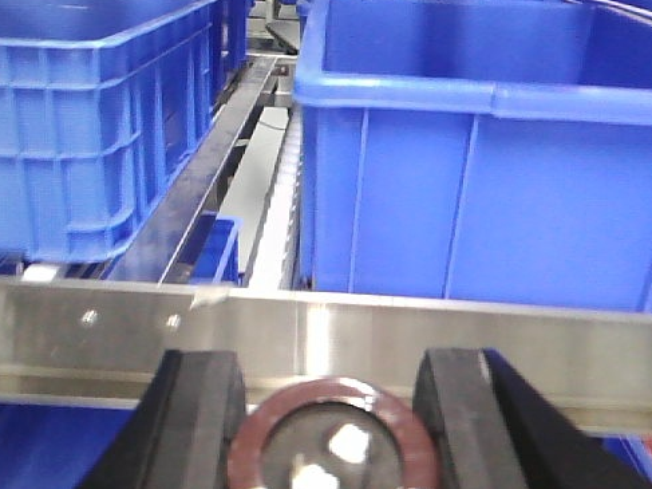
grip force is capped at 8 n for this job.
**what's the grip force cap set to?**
8 n

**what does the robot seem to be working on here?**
probably bin picking or sorting

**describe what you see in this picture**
a gripper with dark fingers and a round, reddish-brown rimmed thing between them faces a metal frame with big blue plastic bins behind it.

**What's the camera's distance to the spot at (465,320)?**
0.461 meters

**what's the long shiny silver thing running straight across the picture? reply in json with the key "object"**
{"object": "metal bar"}

